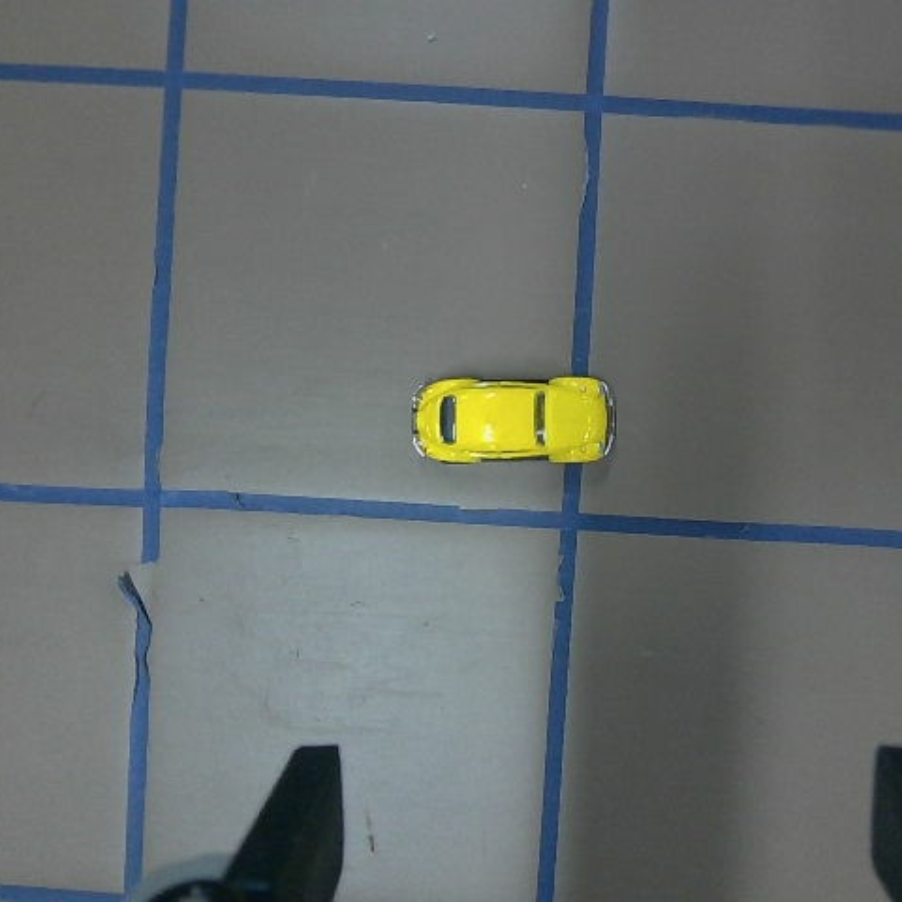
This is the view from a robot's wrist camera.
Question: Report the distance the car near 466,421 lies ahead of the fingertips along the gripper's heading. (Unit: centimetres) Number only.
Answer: 31.6

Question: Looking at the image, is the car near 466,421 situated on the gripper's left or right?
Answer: left

